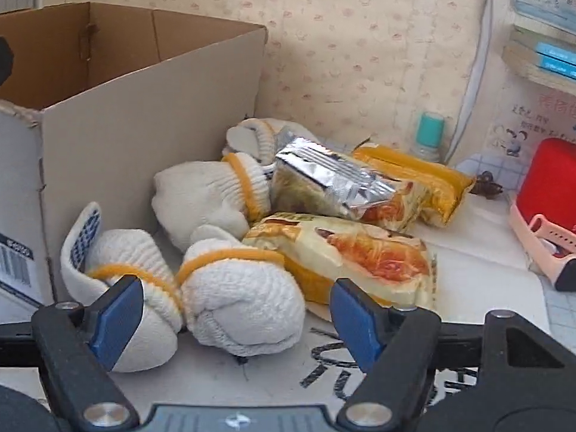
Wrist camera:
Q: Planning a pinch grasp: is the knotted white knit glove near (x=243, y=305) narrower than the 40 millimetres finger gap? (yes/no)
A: no
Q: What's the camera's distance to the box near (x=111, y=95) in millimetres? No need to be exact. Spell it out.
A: two hundred ten millimetres
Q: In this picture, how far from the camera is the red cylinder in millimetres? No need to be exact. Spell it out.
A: two hundred ninety-nine millimetres
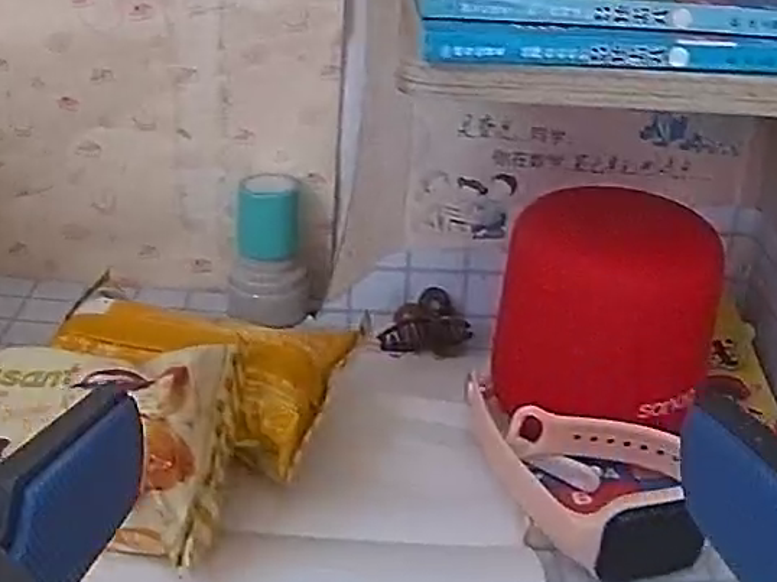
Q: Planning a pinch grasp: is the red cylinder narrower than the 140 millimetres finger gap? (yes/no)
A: yes
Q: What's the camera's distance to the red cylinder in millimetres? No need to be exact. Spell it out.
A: three hundred forty-five millimetres
